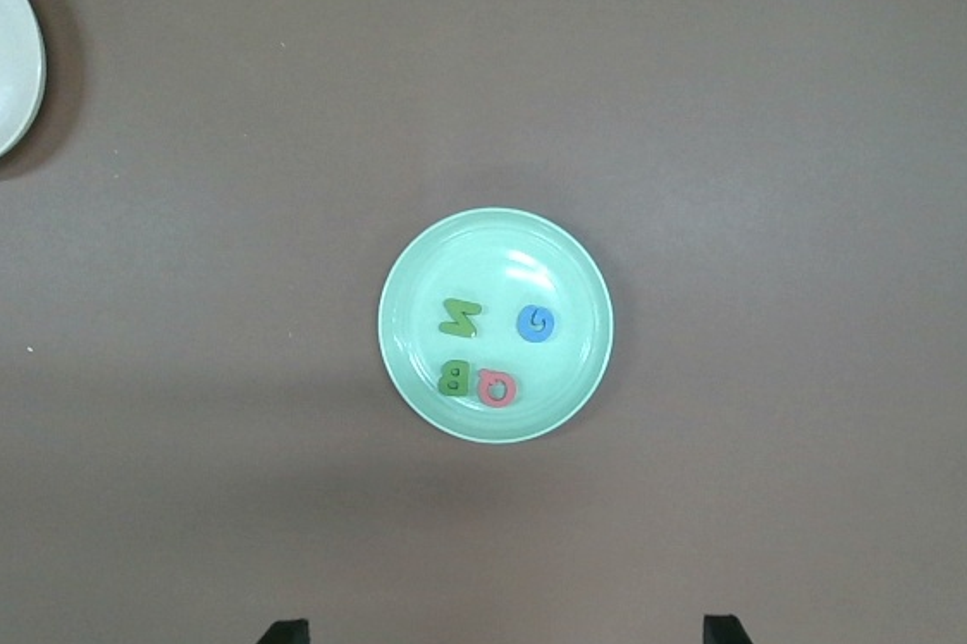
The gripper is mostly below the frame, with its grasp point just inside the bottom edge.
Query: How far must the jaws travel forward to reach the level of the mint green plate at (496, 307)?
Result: Around 427 mm
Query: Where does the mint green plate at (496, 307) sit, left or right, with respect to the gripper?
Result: Left
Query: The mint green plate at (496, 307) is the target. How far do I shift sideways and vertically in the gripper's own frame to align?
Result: Left 33 mm; up 80 mm
